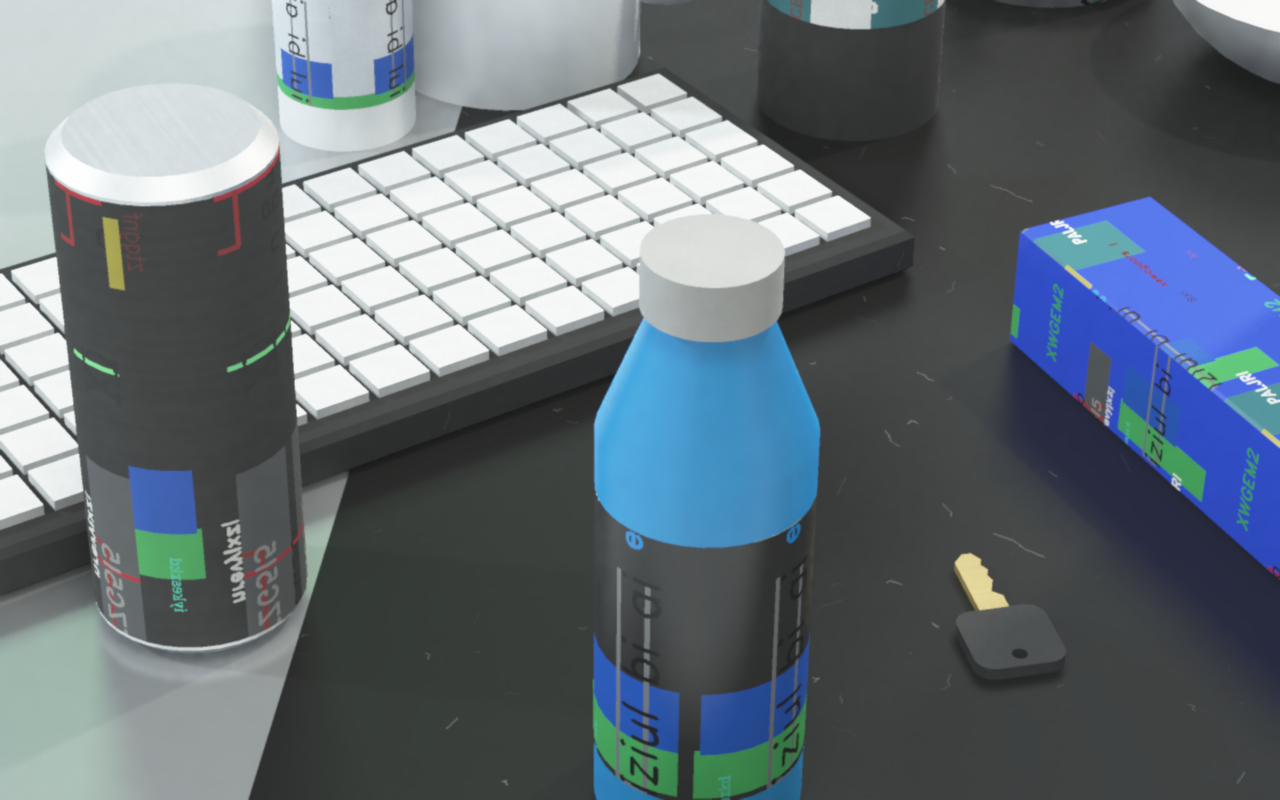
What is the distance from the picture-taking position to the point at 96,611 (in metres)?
0.742

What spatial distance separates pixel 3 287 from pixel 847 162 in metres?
0.270

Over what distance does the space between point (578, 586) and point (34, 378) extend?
0.542 feet

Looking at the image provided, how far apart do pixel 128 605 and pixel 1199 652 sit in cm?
26.4

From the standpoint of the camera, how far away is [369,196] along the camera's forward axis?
34.94 inches

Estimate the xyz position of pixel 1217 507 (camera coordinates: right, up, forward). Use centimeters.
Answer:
(15.1, -2.8, 77.4)

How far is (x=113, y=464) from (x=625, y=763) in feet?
0.466

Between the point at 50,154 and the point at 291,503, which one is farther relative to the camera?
the point at 291,503

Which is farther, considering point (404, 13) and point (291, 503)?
point (404, 13)

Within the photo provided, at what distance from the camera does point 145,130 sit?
672 mm

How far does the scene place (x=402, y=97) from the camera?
37.17 inches

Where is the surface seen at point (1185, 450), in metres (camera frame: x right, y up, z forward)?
(0.144, -0.013, 0.781)

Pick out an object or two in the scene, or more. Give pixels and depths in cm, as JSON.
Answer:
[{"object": "key", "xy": [1003, 630], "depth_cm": 73.3}]

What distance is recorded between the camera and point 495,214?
876mm

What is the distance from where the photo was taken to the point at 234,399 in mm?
688

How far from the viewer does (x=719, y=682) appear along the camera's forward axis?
0.642 meters

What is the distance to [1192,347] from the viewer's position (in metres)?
0.779

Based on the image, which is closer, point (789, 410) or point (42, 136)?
point (789, 410)
